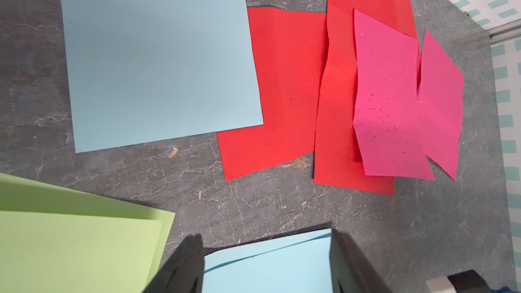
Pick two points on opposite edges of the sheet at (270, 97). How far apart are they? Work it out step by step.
True size ≈ 16.1 cm
Edge pixels: (261, 169), (283, 10)
Apparent size = √((283 − 261)² + (169 − 10)²) = 161 px
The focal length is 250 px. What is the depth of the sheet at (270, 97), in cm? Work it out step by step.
Distance = focal length × true size / apparent size = 250 × 16.1 / 161 = 25.0 cm
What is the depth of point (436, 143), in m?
0.409
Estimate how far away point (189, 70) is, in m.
0.213
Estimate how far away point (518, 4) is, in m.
0.566
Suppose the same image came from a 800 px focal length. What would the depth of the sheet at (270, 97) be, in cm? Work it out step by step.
Distance = focal length × true size / apparent size = 800 × 16.1 / 161 = 80.0 cm
